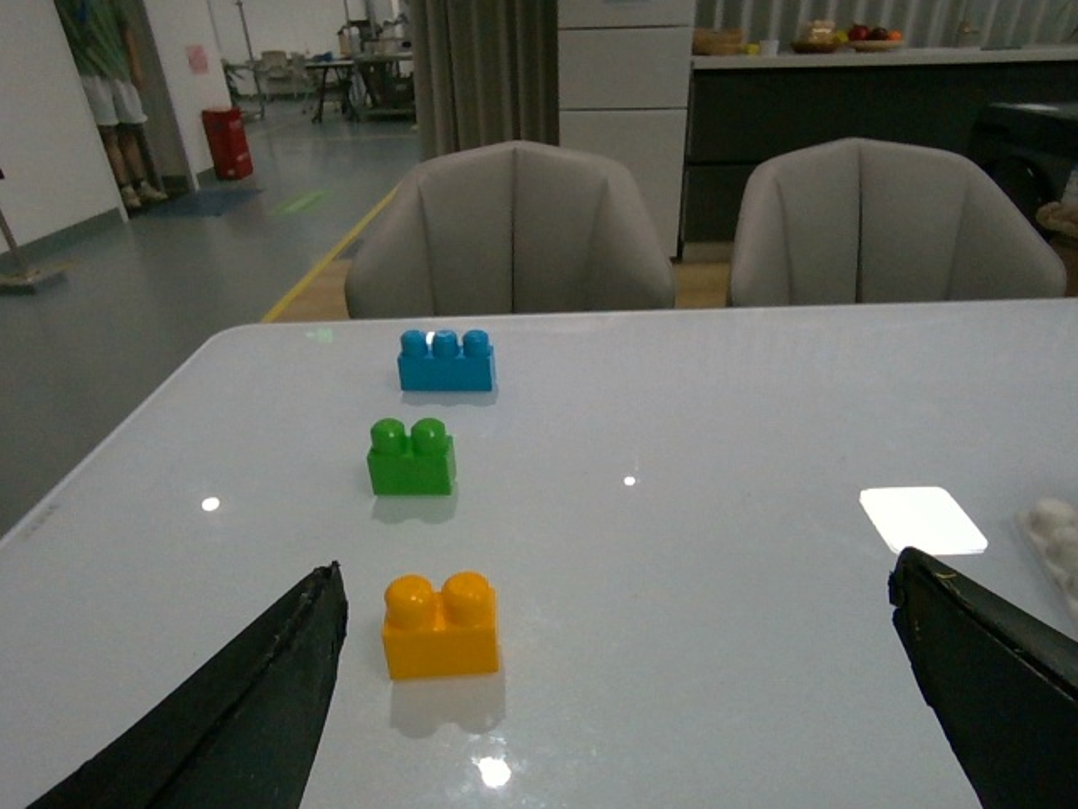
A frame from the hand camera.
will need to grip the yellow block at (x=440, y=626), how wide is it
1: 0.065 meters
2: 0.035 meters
1

